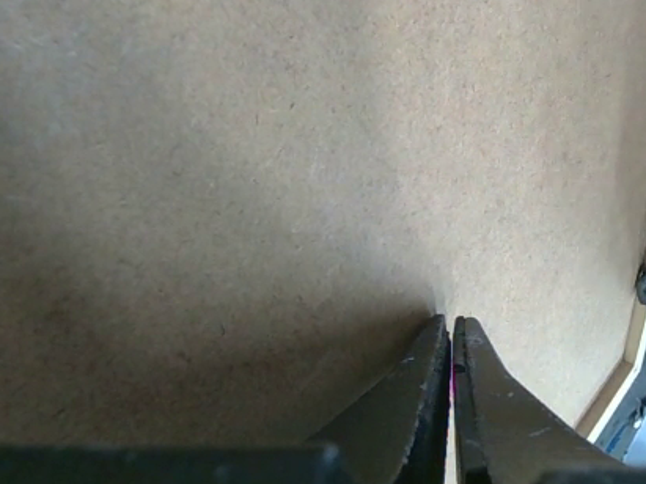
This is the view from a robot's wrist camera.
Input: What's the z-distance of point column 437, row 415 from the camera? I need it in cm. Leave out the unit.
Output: 8.9
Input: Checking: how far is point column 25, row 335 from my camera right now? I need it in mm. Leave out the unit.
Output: 78
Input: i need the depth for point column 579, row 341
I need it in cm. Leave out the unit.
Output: 24.4
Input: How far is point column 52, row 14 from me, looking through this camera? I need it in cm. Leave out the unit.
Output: 6.9
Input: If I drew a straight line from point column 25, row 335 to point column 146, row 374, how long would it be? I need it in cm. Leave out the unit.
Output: 1.8
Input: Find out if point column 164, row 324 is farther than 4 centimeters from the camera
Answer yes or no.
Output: yes
